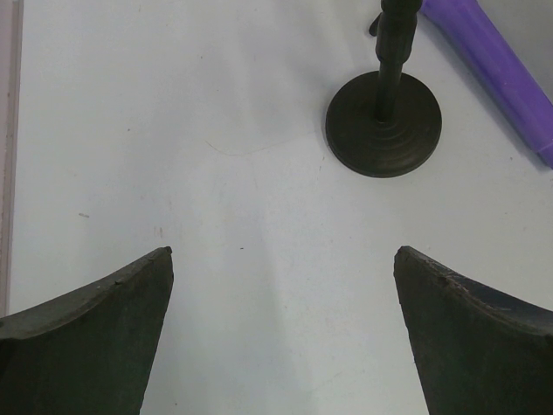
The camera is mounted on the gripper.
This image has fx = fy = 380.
1. Between the point at (x=269, y=302) and the point at (x=229, y=132), what's closest to the camera?
It's the point at (x=269, y=302).
2. Under 200 millimetres from the camera, the purple microphone at (x=508, y=79)? Yes or no?
no
3. Do you think the point at (x=117, y=204) or the point at (x=470, y=261) is closer to the camera?
The point at (x=470, y=261).
4. Now determine: the point at (x=385, y=210) or the point at (x=278, y=98), which is farther from the camera?
The point at (x=278, y=98), by depth.
5. what depth is the point at (x=385, y=241) at
337 millimetres.
